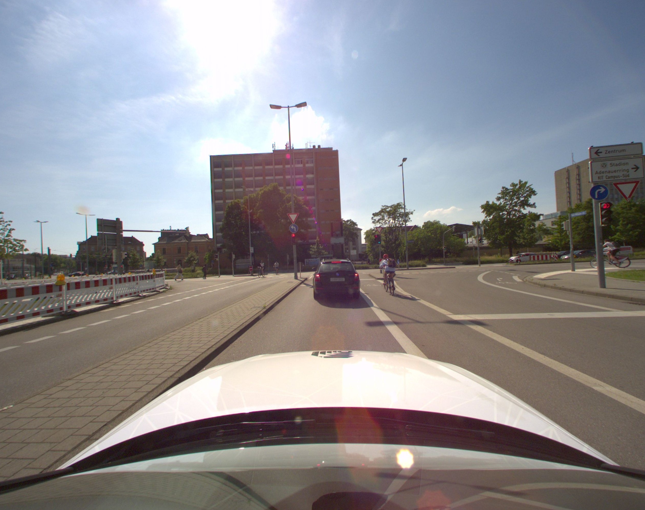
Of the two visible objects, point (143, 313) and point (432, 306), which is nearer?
point (432, 306)

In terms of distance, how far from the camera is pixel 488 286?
11.6 meters

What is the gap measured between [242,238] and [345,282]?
160ft

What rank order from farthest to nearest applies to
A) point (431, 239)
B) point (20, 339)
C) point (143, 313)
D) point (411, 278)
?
point (431, 239)
point (411, 278)
point (143, 313)
point (20, 339)

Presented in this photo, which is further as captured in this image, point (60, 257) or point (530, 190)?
point (60, 257)

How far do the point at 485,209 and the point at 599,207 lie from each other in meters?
22.1

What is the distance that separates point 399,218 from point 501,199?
22.9m

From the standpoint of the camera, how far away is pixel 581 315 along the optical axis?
5.87 m

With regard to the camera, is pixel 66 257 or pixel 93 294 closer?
pixel 93 294

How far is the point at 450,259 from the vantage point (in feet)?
155

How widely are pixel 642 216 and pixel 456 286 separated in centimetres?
7421

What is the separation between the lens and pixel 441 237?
4378cm

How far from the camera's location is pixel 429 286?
12.2 metres

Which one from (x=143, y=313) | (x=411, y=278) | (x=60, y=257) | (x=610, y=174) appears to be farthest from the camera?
(x=60, y=257)

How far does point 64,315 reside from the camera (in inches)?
324

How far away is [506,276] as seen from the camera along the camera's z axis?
14.9 m

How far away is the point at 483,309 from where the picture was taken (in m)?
6.78

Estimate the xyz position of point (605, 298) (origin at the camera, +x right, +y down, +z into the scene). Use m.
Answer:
(8.99, 1.37, 7.68)

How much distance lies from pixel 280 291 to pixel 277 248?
44814mm

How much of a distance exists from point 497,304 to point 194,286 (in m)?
18.6

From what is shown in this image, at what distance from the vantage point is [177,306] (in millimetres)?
9094

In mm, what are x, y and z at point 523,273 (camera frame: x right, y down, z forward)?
(13013, 1174, 15768)

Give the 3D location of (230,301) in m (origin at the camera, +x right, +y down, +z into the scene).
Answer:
(-3.44, 1.71, 9.47)
